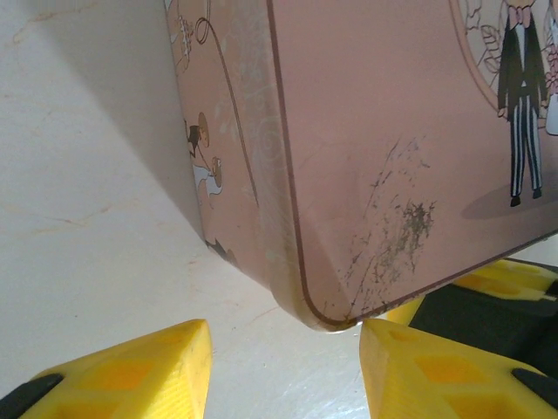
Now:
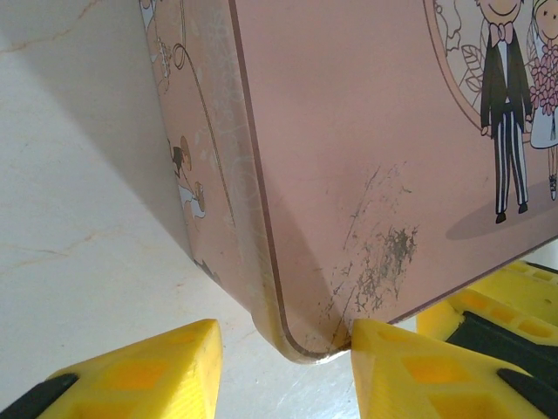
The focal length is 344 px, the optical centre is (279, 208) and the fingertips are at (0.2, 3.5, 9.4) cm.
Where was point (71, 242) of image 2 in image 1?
[87, 213]
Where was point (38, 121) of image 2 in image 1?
[60, 92]
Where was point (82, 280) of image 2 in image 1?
[97, 252]
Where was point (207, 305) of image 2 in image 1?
[219, 284]
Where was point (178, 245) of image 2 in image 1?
[190, 226]
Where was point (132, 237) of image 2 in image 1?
[146, 213]
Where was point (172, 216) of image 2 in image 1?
[185, 197]
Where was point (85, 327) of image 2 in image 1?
[98, 300]
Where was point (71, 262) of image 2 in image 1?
[86, 233]
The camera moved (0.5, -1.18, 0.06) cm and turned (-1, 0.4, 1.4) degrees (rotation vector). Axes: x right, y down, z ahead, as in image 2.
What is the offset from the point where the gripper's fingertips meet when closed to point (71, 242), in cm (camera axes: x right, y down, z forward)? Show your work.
In image 1: (87, 213)
Lens distortion: small
With the camera's turn undone = (87, 213) rotated by (1, -0.4, -1.4) degrees = (84, 212)
Disparity in y = 212 - 242 = -30 px
Pixels from centre = 212 - 208 = 4 px
Depth = (focal length * move down - pixels from centre * move ahead) / disparity = (344 * (-1.18) - 4 * 0.06) / (-30) = (-405.92 - 0.24) / (-30) = -406.16 / (-30) = 13.5 cm
Right of the camera = (x - centre x) * depth / focal length = (71 - 279) * 13.5 / 344 = -8.2 cm
Down from the camera = (y - centre y) * depth / focal length = (242 - 208) * 13.5 / 344 = 1.3 cm
From the fingertips = (right, down, depth) - fingertips = (-8.2, 1.3, 13.5) - (0.2, 3.5, 9.4) = (-8.4, -2.2, 4.1) cm
Between the fingers? no
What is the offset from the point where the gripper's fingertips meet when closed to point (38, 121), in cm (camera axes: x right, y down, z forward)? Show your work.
In image 1: (60, 92)
Lens distortion: small
With the camera's turn undone = (60, 92) rotated by (1, -0.4, -1.4) degrees = (52, 90)
Disparity in y = 90 - 121 = -31 px
Pixels from centre = 90 - 208 = -118 px
Depth = (focal length * move down - pixels from centre * move ahead) / disparity = (344 * (-1.18) - (-118) * 0.06) / (-31) = (-405.92 - (-7.08)) / (-31) = -398.84 / (-31) = 12.9 cm
Right of the camera ≈ -9.2 cm
Down from the camera ≈ -3.3 cm
From the fingertips = (right, down, depth) - fingertips = (-9.2, -3.3, 12.9) - (0.2, 3.5, 9.4) = (-9.4, -6.8, 3.5) cm
Between the fingers? no
